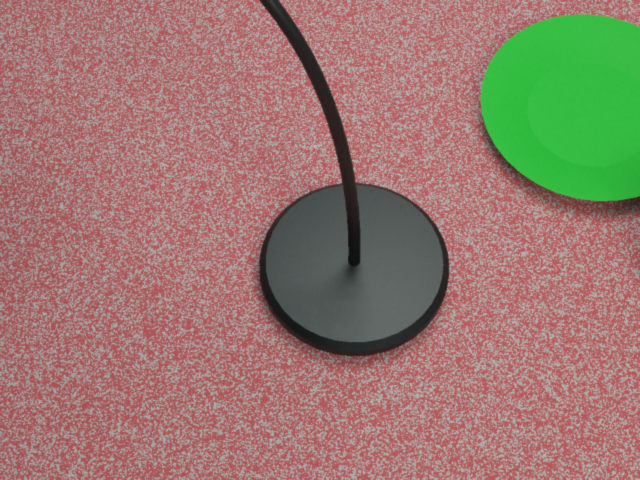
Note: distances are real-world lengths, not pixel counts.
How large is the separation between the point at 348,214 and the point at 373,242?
76 mm

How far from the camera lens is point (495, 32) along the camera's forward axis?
1.11 meters

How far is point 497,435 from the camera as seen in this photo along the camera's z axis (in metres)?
0.95

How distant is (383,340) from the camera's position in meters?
0.96

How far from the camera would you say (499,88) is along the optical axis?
1.07 meters

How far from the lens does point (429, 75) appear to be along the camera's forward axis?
1093 mm

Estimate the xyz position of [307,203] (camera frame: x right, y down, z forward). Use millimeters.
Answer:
(-9, -27, 1015)

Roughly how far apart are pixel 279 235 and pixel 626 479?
0.30 metres

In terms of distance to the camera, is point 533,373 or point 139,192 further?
point 139,192

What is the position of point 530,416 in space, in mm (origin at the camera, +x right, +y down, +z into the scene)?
(147, 123, 955)

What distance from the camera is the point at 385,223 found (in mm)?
1007

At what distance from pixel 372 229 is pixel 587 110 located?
8.11 inches

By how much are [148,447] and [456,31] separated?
0.42 metres

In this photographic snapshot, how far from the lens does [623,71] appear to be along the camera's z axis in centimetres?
109.0

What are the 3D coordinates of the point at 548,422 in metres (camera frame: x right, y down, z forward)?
(0.159, 0.127, 0.953)

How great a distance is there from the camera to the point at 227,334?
3.228 feet

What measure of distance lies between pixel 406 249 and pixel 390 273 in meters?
0.02

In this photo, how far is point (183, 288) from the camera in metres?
1.00

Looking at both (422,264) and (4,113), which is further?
(4,113)

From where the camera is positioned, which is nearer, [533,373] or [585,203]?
[533,373]

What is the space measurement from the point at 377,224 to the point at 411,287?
57 millimetres
